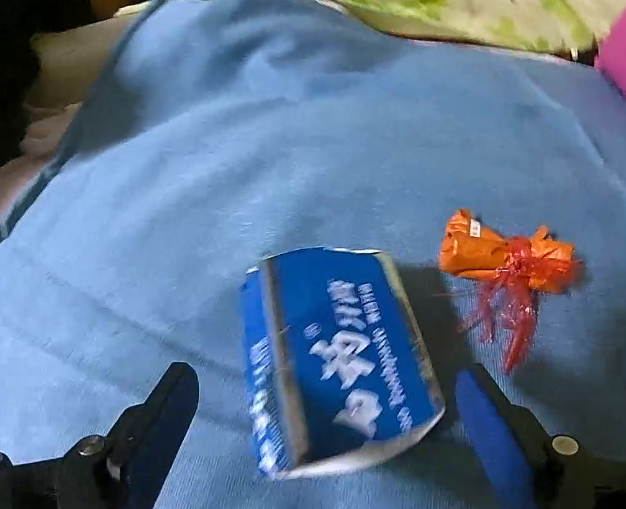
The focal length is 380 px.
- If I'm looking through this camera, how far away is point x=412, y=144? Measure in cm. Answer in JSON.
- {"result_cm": 26.8}
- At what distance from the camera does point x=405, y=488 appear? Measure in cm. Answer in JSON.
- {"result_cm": 12.5}
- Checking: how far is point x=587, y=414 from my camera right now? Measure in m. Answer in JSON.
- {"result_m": 0.127}
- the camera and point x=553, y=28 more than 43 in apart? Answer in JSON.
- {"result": false}
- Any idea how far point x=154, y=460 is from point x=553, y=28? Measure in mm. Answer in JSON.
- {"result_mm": 766}
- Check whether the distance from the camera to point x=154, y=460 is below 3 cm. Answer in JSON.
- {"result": false}
